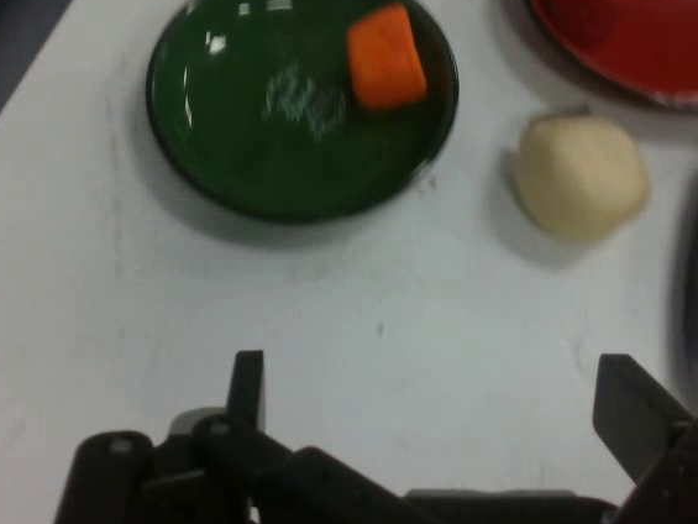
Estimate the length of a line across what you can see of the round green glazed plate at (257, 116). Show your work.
True size: about 21.6 cm
Edges: (147, 92), (457, 92)
Apparent size = 457 - 147 = 310 px
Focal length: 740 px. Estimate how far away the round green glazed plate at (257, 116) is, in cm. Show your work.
Distance = focal length * true size / apparent size = 740 * 21.6 / 310 = 51.6 cm
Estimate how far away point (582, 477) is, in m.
0.445
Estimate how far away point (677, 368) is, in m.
0.472
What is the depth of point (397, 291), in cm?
49.5
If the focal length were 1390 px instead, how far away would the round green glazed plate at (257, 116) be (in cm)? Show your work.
Distance = focal length * true size / apparent size = 1390 * 21.6 / 310 = 96.9 cm
